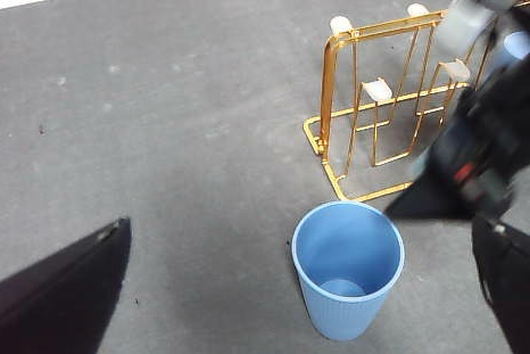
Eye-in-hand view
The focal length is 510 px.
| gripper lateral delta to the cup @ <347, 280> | 4 centimeters to the right |
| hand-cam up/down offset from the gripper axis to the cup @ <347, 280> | 23 centimeters down |
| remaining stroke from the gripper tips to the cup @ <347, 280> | 28 centimeters |
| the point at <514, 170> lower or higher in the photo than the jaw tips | higher |
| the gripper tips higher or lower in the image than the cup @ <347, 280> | higher |
